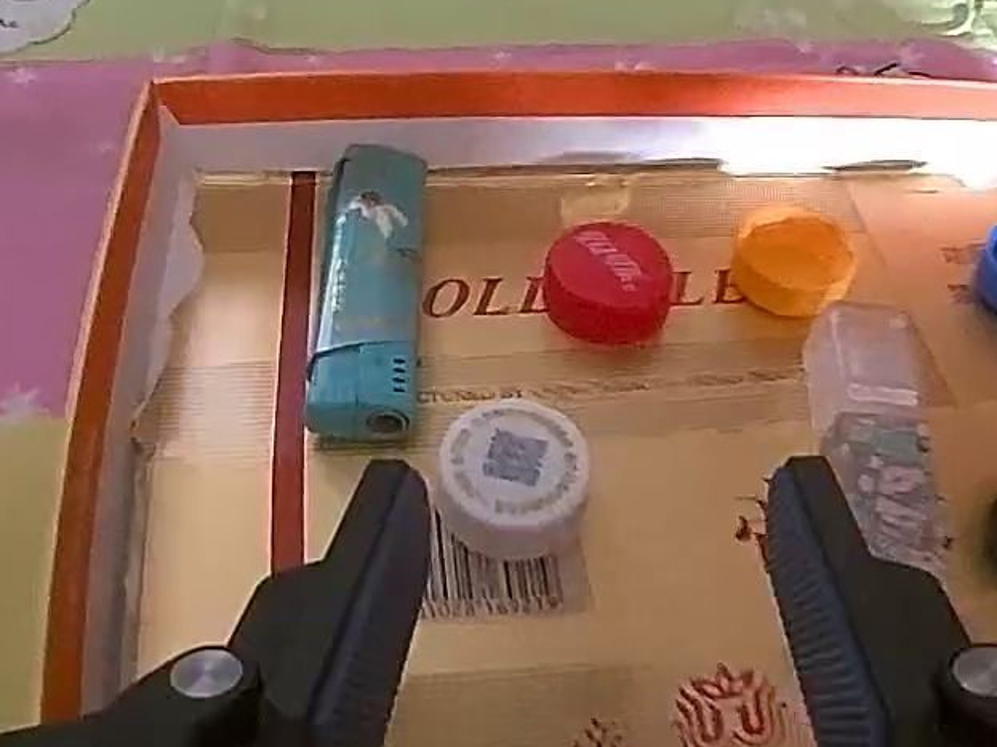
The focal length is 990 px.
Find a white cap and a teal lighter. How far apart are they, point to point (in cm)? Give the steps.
White cap: pixel (512, 458), depth ≈ 17.9 cm
Teal lighter: pixel (360, 386), depth ≈ 18.8 cm
Gap in the image plane ≈ 3.3 cm
Depth gap = 18.8 - 17.9 = 0.9 cm
Straight-line distance = √(gap in the image plane² + depth gap²) = √(3.3² + 0.9²) = 3.4 cm
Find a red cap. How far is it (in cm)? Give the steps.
Location: (610, 285)
Edges: (544, 283), (672, 283)
Apparent size = 672 - 544 = 128 px
Physical size ≈ 2.9 cm
Distance from the camera = focal length · physical size / apparent size = 990 · 2.9 / 128 = 22.4 cm
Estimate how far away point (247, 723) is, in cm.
7.3
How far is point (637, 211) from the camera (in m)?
0.253
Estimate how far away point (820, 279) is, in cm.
23.2
